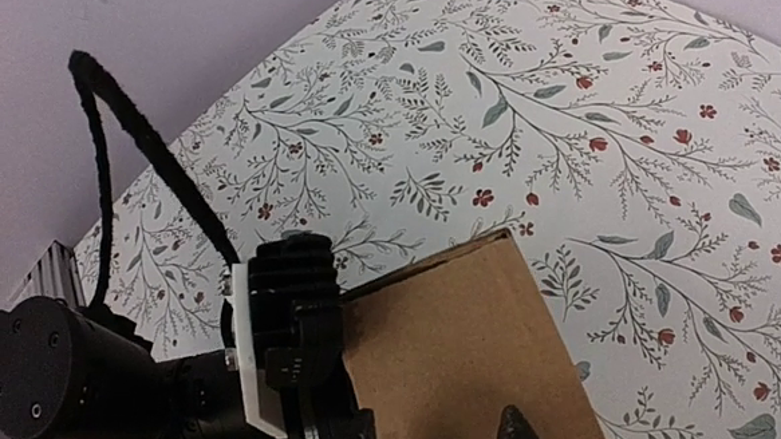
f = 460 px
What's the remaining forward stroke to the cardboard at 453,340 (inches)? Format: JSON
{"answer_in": 1.2}
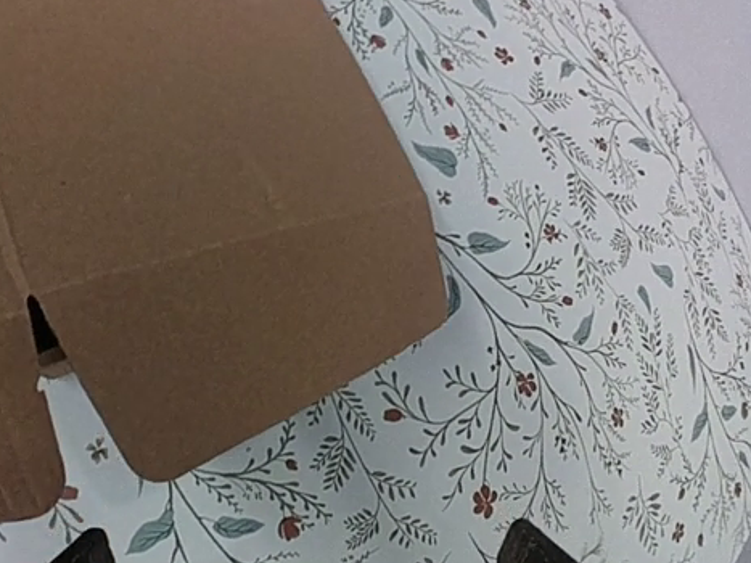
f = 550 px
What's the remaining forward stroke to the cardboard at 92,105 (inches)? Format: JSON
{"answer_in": 3.8}
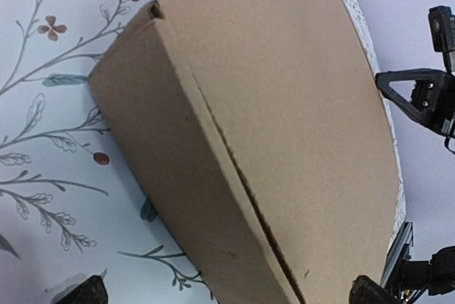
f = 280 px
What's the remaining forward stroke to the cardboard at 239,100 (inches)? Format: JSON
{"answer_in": 1.4}
